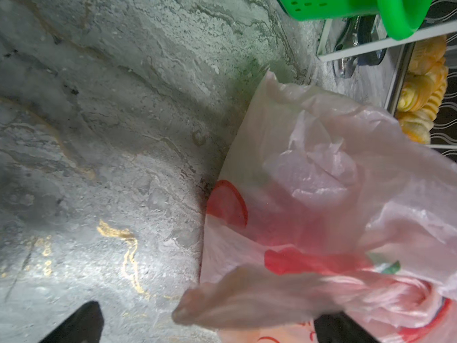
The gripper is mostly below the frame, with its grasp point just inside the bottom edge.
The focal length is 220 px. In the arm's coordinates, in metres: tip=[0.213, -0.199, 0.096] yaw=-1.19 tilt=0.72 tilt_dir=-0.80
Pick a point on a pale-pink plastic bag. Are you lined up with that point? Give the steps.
Pale-pink plastic bag: pixel (329, 157)
Going straight down, the gripper lands at: (129, 241)
Offset right in the image ≈ 0.098 m
Offset up in the image ≈ 0.057 m
Image right, in the arm's axes = (cos(yaw), sin(yaw)) = (cos(-1.19), sin(-1.19)) = (0.372, -0.928)
Image up, in the arm's axes = (-sin(yaw), cos(yaw)) = (0.928, 0.372)
Move = offset right × image right + offset up × image up = 0.098 × (0.372, -0.928) + 0.057 × (0.928, 0.372) = (0.089, -0.070) m
Goal = tip + move = (0.213, -0.199) + (0.089, -0.070) = (0.302, -0.269) m
Length of the move = √(0.089² + (-0.070)²) = 0.113 m
Lined up (within 0.02 m)? 0.113 ≥ 0.02, so no
